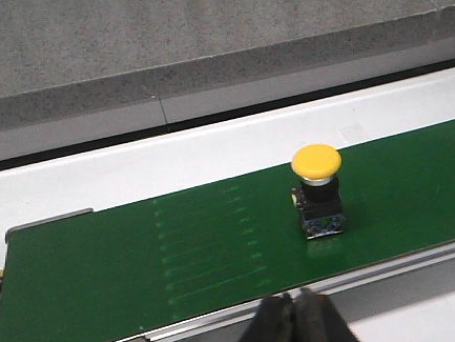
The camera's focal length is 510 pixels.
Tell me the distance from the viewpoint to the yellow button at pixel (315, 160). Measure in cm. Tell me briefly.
Estimated at 38.8 cm.
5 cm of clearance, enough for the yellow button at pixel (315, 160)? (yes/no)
yes
